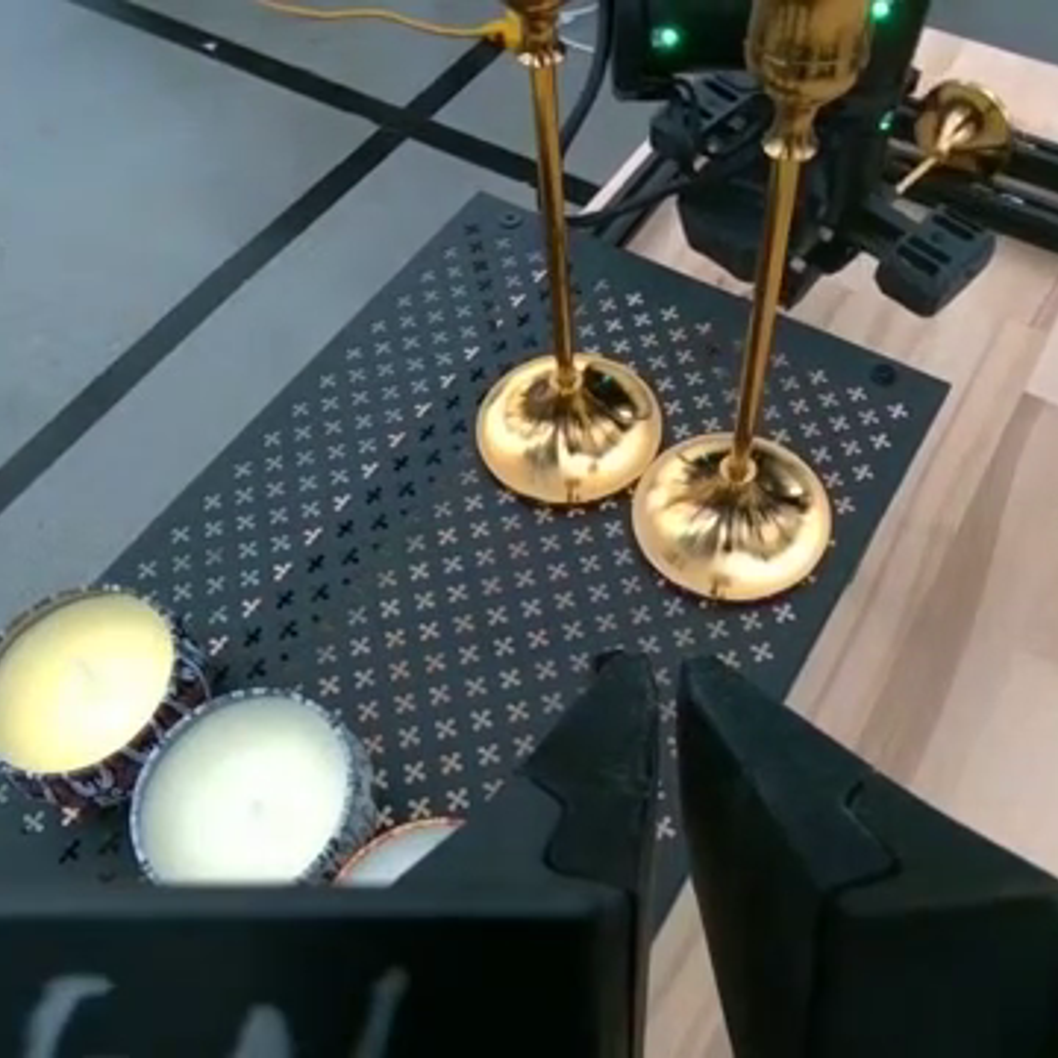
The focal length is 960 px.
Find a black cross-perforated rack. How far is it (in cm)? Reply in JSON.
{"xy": [371, 583], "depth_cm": 32.1}
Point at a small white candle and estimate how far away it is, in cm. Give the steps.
Pixel: (245, 812)
Endpoints: (139, 789), (362, 789)
Span in pixels = 362 - 139 = 223 px
Real span ≈ 6.1 cm
Distance = focal length · real span / span in pixels = 960 · 6.1 / 223 = 26.3 cm
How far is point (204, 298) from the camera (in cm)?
172.6
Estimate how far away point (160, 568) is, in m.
0.33
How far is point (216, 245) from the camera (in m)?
1.80
